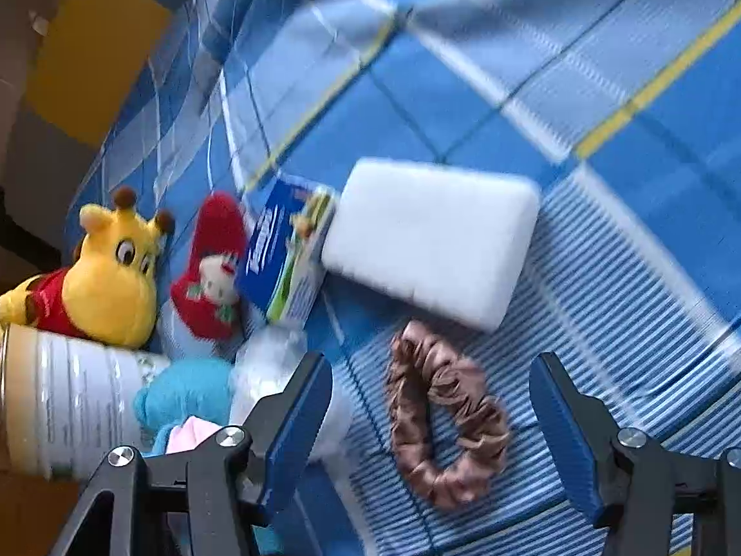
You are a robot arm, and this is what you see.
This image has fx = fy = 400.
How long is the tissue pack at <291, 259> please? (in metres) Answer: 0.074m.
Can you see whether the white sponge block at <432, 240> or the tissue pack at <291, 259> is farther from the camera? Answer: The tissue pack.
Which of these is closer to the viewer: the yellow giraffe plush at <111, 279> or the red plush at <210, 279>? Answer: The red plush.
